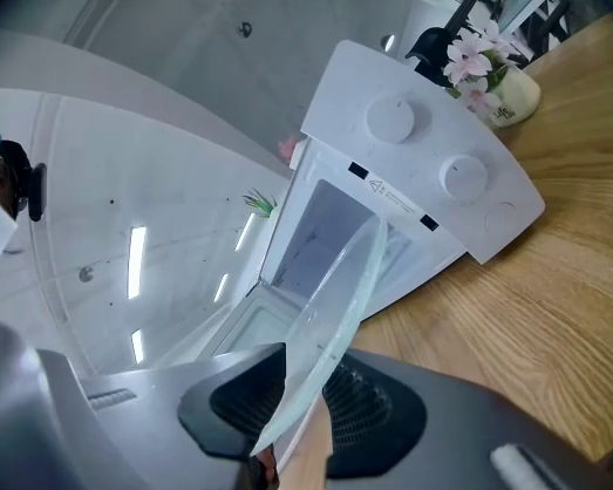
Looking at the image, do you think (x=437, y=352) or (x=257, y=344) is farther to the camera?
(x=257, y=344)

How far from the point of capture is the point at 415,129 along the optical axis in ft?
0.387

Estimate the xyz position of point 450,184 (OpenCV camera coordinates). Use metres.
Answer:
(0.119, -0.052, 0.121)

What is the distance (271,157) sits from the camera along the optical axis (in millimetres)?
2327

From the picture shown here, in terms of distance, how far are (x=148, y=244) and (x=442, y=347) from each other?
12.581ft

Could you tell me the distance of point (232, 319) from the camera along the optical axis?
330mm

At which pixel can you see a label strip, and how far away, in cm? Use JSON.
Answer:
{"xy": [393, 204], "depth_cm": 19.2}

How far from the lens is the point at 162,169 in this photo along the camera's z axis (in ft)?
7.140

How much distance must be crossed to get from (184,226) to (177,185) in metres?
0.963

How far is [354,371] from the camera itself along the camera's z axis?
69 mm

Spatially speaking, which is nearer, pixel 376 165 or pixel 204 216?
pixel 376 165

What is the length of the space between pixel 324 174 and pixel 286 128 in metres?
4.372

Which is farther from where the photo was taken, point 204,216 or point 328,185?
point 204,216

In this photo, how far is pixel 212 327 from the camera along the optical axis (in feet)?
16.258

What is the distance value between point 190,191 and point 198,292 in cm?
339.7

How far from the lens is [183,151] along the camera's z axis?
2343 millimetres

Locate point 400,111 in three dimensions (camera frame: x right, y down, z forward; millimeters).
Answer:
(69, -101, 108)

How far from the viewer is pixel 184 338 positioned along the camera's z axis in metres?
4.294
